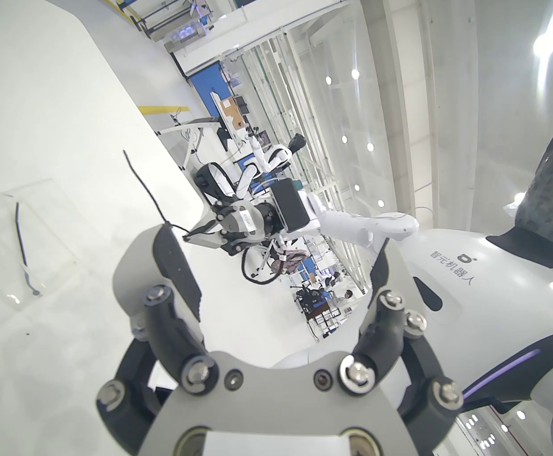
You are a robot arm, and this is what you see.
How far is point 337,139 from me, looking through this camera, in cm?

591.7cm.

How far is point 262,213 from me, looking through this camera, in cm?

36.5cm.

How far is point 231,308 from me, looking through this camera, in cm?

222.3cm.

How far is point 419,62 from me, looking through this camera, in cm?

309.3cm.

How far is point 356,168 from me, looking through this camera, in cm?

593.3cm.

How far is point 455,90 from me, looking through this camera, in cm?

278.7cm.

